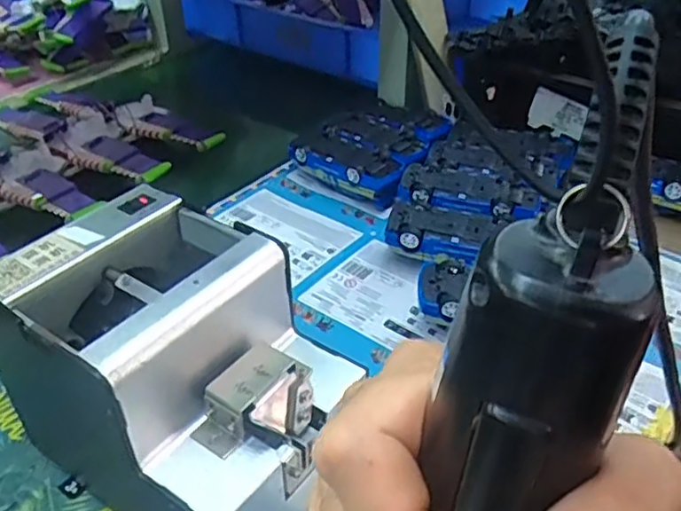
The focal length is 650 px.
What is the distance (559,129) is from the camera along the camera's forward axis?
729 mm

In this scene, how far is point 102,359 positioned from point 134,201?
0.14 metres

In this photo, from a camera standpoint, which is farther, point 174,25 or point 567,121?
point 174,25

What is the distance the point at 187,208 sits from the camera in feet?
1.31

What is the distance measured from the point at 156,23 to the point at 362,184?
0.61 meters

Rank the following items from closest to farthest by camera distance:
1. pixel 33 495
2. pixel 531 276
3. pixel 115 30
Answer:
pixel 531 276 → pixel 33 495 → pixel 115 30

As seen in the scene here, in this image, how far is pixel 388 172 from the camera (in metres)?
0.63

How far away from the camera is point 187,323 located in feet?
1.05

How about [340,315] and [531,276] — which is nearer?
[531,276]

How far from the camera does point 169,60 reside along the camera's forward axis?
111.0 centimetres

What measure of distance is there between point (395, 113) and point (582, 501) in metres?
0.67

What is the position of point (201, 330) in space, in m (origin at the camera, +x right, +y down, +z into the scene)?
(-0.077, 0.042, 0.360)

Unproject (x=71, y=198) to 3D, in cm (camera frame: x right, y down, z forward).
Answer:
(-26.6, -5.7, 64.1)

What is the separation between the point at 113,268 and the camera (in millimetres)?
373

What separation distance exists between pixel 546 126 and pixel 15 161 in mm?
598

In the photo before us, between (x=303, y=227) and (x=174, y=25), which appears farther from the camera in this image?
(x=174, y=25)

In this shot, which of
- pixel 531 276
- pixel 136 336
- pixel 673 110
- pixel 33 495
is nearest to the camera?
pixel 531 276

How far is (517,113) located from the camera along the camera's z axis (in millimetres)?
760

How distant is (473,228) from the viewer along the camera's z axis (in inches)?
21.63

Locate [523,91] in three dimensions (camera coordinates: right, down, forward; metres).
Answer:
(0.208, -0.186, 0.736)

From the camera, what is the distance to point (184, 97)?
3.825ft

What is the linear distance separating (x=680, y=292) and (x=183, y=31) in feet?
2.79

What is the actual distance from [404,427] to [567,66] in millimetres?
628
